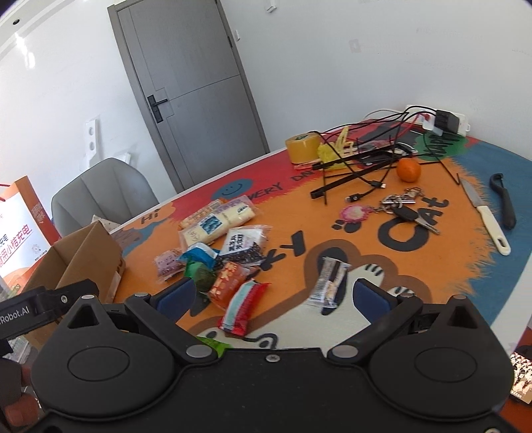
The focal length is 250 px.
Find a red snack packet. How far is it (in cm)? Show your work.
Pixel: (235, 319)
Endpoints: (231, 299), (253, 310)
Size in the image = sqrt((253 - 231)^2 + (310 - 299)^2) = 25 px
True size: about 2.4 cm
Depth = focal length * true size / size in the image = 250 * 2.4 / 25 = 24.0 cm
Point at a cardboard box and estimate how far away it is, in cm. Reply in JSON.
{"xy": [87, 253], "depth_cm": 28.2}
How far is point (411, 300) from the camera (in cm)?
7.9
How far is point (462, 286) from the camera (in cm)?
18.3
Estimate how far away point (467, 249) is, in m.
0.215
